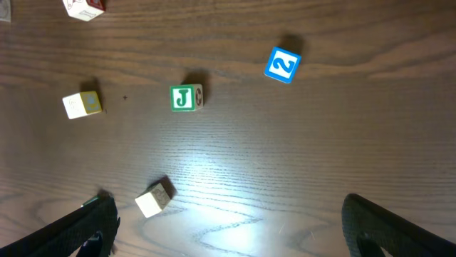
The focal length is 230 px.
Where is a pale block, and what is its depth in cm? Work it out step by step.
Pixel: (152, 200)
Endpoints: (141, 209), (166, 193)
Span in the image = √((166 - 141)² + (209 - 193)²) = 30 px
Real span ≈ 3.8 cm
Distance = focal length · real span / span in the image = 230 · 3.8 / 30 = 29.1 cm
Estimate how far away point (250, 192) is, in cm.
30.5
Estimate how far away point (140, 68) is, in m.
0.304
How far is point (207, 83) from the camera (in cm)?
28.8
